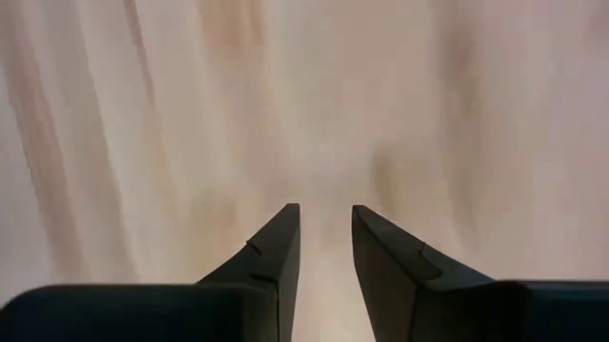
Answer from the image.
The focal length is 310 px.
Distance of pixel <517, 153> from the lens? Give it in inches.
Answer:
From the lens, pixel <517, 153> is about 6.6 inches away.
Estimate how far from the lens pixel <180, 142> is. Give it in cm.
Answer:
The z-distance from the camera to pixel <180, 142> is 21.6 centimeters.
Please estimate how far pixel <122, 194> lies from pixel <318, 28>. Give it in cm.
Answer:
Going straight from pixel <122, 194> to pixel <318, 28> covers 18.2 centimeters.
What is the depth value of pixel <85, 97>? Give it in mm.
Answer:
The range from the camera to pixel <85, 97> is 234 millimeters.
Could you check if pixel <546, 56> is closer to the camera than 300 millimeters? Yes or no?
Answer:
yes
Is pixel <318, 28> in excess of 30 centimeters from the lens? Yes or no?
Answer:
no
